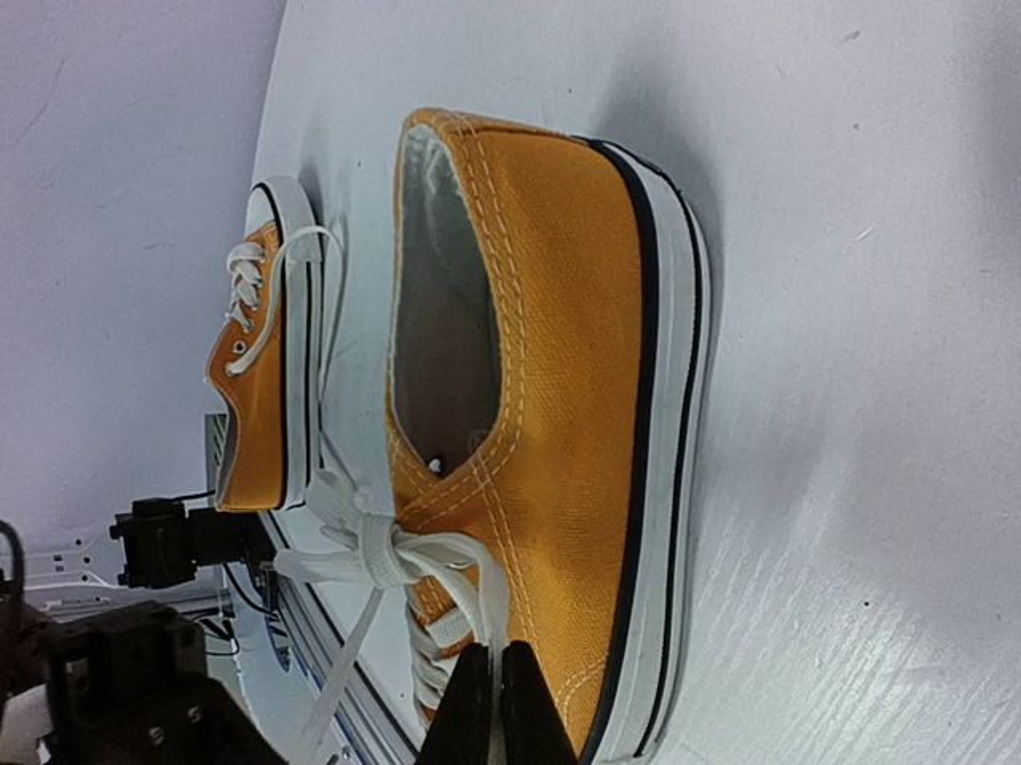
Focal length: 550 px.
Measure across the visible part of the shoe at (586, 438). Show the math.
True size ~ 7.8 cm
Edges: (388, 431), (694, 443)
Size in pixels = sqrt((694 - 388)**2 + (443 - 431)**2) = 306 px
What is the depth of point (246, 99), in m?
0.54
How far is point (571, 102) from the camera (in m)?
0.17
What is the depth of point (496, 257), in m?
0.10
